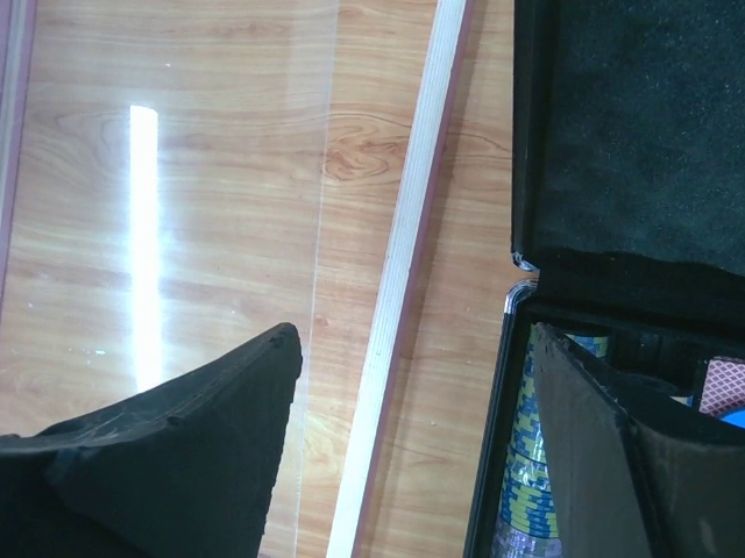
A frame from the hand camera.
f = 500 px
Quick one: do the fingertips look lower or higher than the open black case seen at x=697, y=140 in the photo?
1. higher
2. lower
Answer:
2.
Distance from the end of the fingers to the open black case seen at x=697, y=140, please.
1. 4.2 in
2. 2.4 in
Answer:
1.
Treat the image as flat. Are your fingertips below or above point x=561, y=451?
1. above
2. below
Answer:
1.
